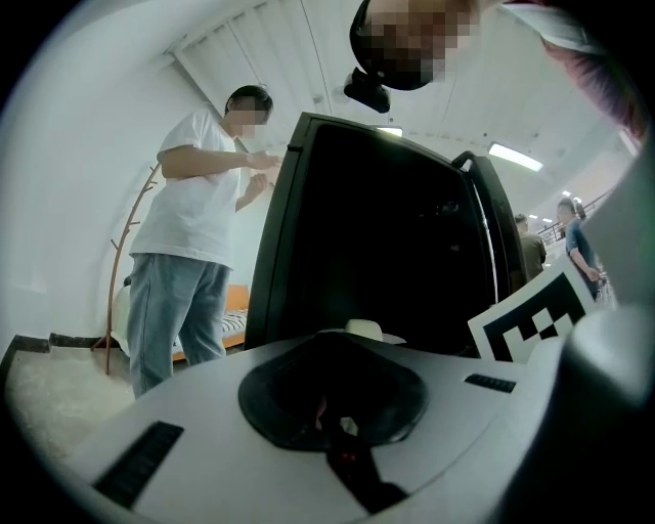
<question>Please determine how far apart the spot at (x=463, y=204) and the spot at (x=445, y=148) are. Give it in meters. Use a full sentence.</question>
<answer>A string stretched from the spot at (x=463, y=204) to the spot at (x=445, y=148) would measure 2.407 m.</answer>
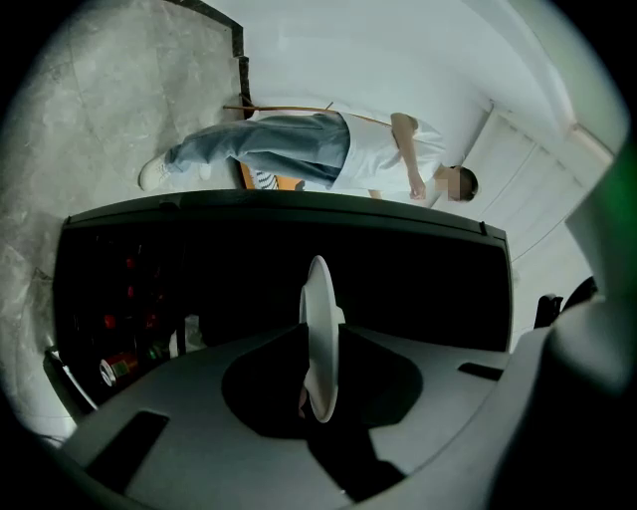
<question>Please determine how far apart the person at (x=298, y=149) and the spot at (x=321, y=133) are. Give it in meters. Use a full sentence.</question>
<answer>A string stretched from the person at (x=298, y=149) to the spot at (x=321, y=133) would measure 0.080 m.</answer>
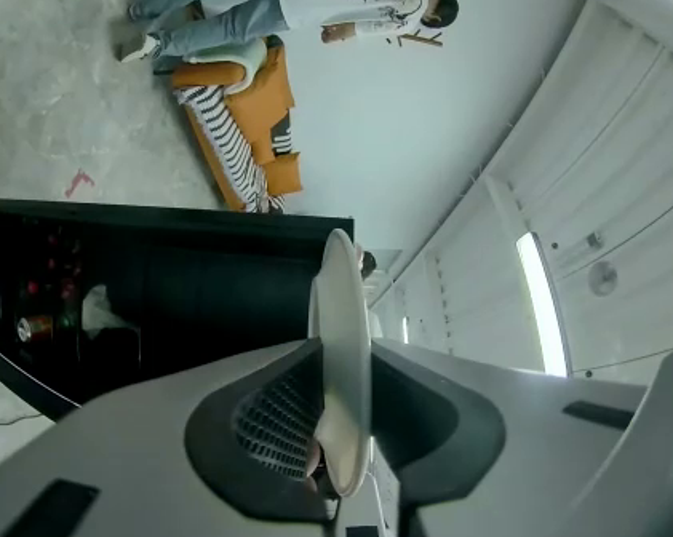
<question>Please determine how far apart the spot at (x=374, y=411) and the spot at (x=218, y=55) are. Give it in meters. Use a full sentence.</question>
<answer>A string stretched from the spot at (x=374, y=411) to the spot at (x=218, y=55) would measure 1.411 m.</answer>
